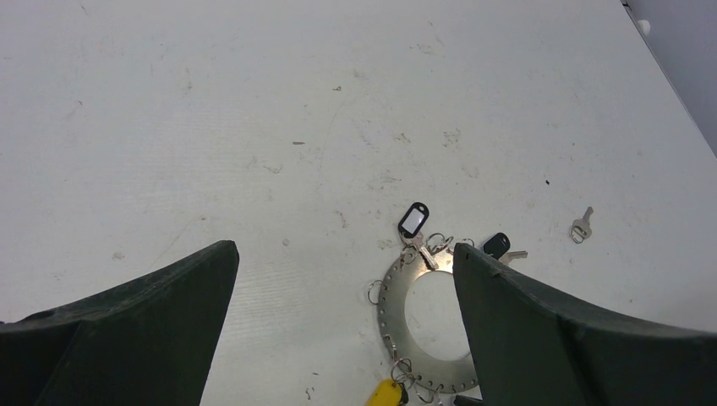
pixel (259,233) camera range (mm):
338
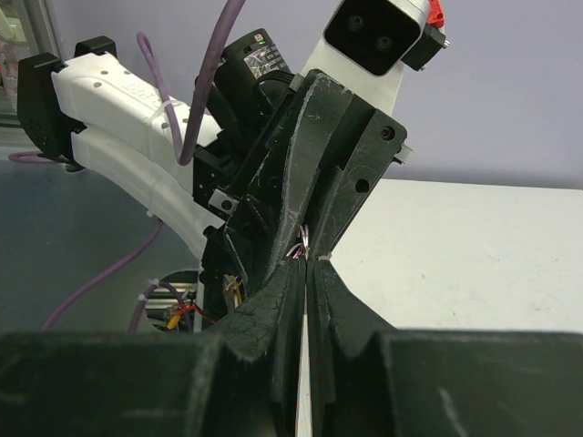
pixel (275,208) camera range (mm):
206
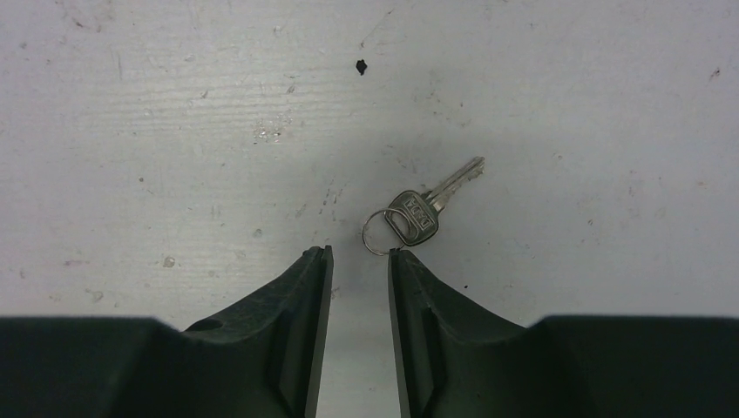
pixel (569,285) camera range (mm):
193
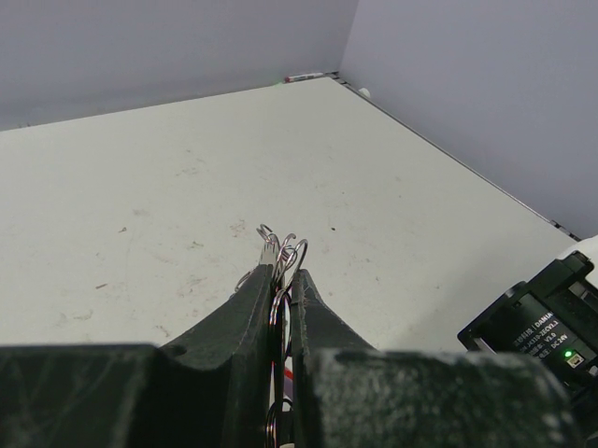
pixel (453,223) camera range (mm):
690
